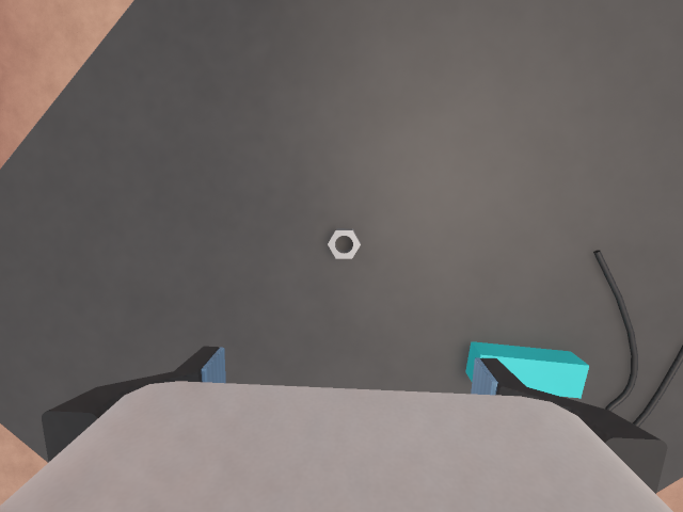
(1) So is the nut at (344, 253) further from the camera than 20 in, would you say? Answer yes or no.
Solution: No.
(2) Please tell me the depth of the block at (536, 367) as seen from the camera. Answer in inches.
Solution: The depth of the block at (536, 367) is 14.7 in.
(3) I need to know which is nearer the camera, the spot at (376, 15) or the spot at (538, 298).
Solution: Of the spot at (538, 298) and the spot at (376, 15), the one nearer the lens is the spot at (376, 15).
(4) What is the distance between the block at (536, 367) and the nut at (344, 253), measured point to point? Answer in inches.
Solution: The distance separating the block at (536, 367) and the nut at (344, 253) is roughly 9.9 in.
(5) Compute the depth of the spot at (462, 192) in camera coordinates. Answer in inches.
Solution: The spot at (462, 192) appears at a camera distance of 14.6 in.
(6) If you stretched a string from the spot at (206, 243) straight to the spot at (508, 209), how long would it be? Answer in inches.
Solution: The 3D distance between the spot at (206, 243) and the spot at (508, 209) comes to 13.8 in.
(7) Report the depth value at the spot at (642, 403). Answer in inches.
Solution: In this image, the depth of the spot at (642, 403) is roughly 16.3 in.
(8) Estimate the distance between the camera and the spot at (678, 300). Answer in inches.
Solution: The scene depth at the spot at (678, 300) is 15.2 in.
